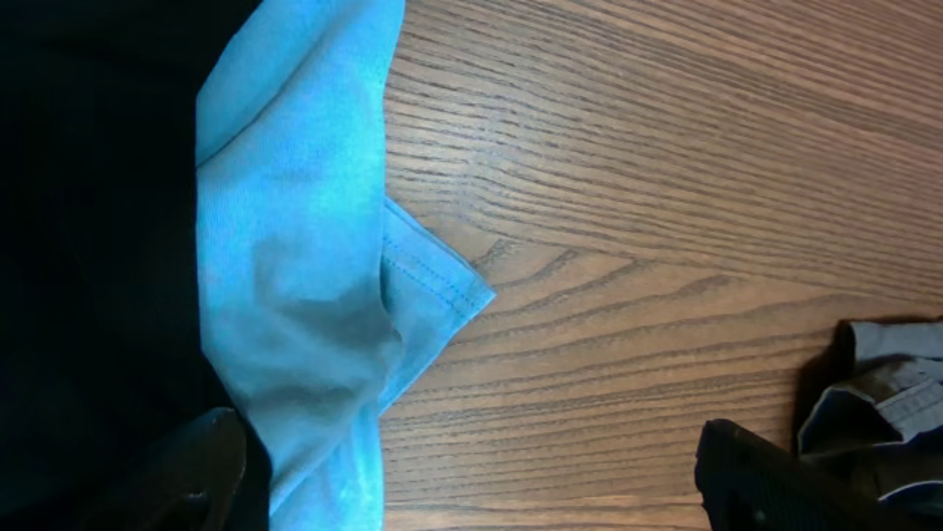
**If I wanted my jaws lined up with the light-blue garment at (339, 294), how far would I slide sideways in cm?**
left by 4.5 cm

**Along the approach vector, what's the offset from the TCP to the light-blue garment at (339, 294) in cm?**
roughly 7.2 cm

